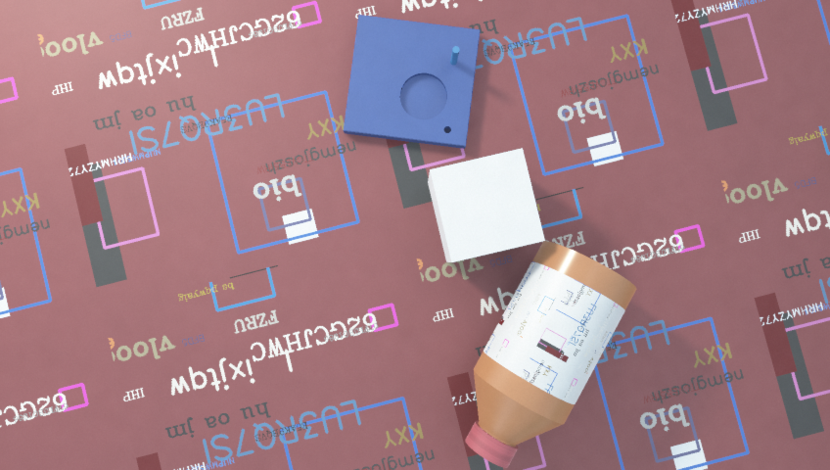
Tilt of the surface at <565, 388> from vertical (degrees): 62
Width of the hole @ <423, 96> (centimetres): 3.2
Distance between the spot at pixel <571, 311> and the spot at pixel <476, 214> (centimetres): 7.7
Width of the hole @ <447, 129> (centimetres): 0.5
